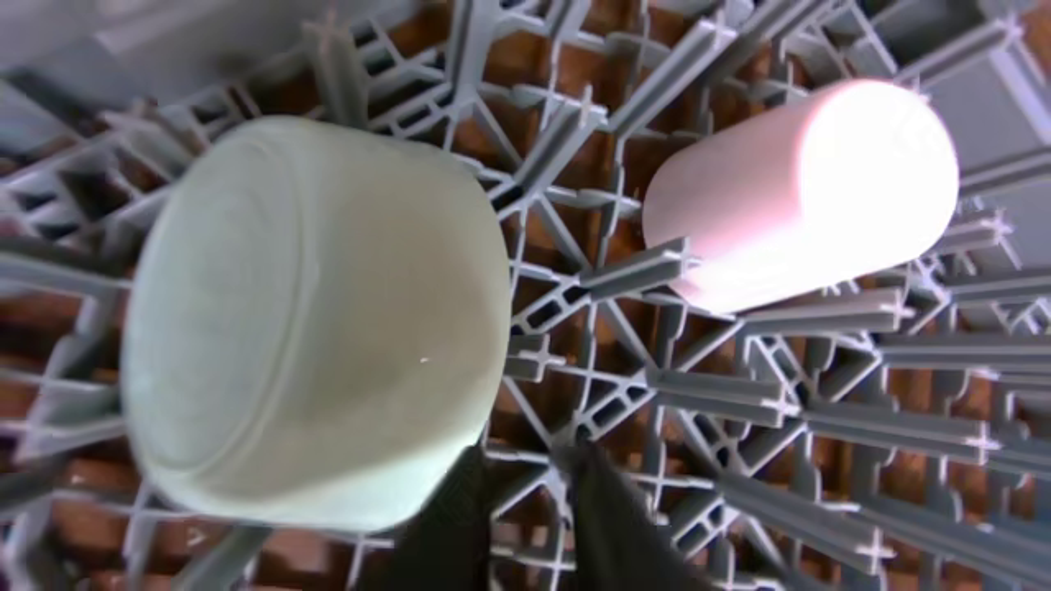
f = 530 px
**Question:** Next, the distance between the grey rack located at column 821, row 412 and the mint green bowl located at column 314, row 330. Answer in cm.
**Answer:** My estimate is 21.8 cm.

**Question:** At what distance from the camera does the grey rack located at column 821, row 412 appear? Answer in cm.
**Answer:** Its depth is about 23.4 cm.

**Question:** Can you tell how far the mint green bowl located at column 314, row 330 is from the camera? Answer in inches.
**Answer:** Estimated at 4.5 in.

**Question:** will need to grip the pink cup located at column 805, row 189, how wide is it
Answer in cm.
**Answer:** That'd be about 6.0 cm.

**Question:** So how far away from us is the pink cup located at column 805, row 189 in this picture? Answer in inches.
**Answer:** Close to 6.1 in.

